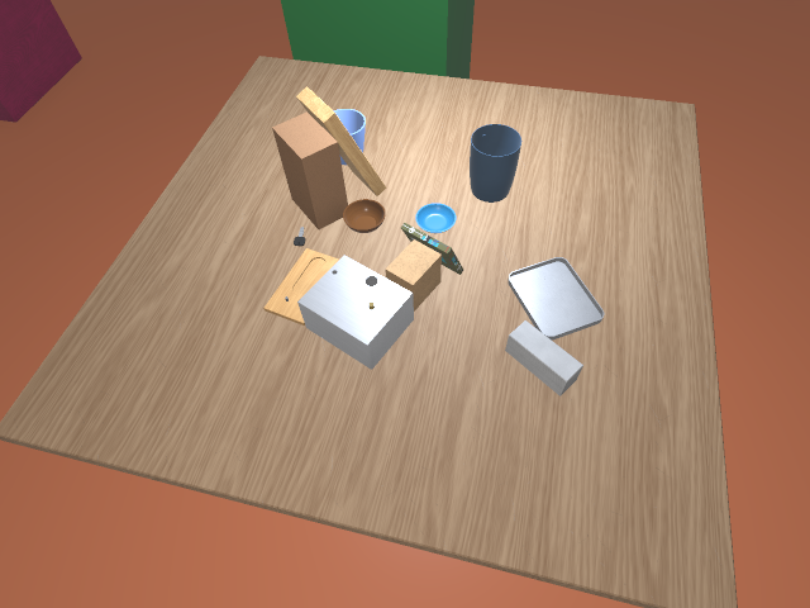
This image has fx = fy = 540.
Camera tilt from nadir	35 degrees
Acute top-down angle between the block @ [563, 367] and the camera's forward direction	40 degrees
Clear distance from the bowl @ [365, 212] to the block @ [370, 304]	10.0 cm
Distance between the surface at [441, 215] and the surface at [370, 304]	30.0 cm
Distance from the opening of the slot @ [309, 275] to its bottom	0.3 cm
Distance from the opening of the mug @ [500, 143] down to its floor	11.7 cm
